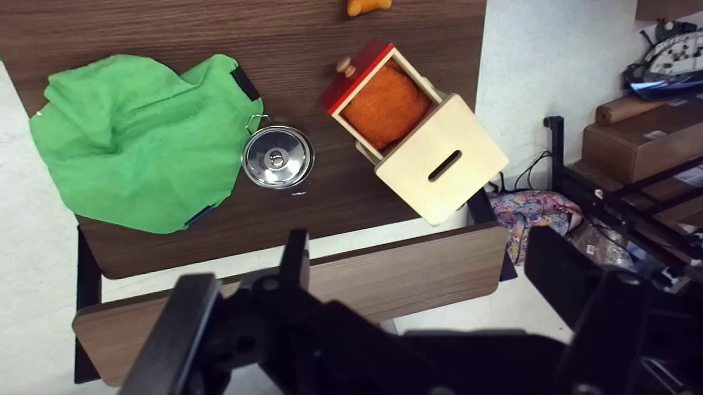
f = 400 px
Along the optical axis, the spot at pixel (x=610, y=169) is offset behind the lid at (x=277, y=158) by 912 mm.
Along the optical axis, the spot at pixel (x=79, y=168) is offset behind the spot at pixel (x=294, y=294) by 426 mm.
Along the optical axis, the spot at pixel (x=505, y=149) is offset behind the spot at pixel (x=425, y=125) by 1003 mm.
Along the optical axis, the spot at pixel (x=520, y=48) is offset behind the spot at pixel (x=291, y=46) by 794 mm.
